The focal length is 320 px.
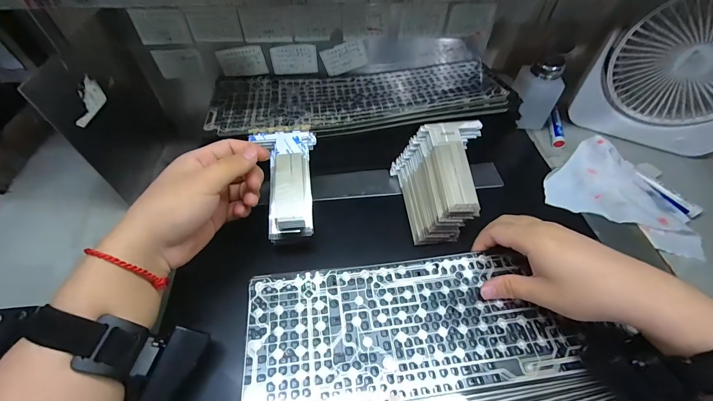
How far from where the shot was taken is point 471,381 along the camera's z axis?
0.262 meters

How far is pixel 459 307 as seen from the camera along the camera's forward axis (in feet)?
0.989

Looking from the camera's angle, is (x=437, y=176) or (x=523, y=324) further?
(x=437, y=176)

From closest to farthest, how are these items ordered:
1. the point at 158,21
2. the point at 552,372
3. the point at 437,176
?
the point at 552,372
the point at 437,176
the point at 158,21

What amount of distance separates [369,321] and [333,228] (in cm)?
13.9

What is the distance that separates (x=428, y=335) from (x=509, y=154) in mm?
402

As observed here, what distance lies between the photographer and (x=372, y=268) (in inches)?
12.70

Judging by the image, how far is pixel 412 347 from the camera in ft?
0.909

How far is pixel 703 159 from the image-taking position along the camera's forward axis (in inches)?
18.09

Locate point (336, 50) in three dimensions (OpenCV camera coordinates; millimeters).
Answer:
(-27, -202, 427)

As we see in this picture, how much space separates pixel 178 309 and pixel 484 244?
1.043ft

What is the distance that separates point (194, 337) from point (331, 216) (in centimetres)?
19.7

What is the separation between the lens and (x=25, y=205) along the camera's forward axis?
39.6cm

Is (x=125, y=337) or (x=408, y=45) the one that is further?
(x=408, y=45)

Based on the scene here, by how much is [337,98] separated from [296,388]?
12.88 inches

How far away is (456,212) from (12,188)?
0.570 m

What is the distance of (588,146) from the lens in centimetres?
42.6

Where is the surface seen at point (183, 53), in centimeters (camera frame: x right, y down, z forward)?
(-23.1, -19.6, 42.0)

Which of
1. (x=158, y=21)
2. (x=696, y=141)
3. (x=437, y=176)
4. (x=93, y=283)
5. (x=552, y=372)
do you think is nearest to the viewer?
(x=93, y=283)

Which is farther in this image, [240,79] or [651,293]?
[240,79]

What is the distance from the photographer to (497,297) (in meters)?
0.299

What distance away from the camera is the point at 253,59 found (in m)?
0.430

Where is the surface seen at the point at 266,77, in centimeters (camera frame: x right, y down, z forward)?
(-12.6, -17.3, 44.4)
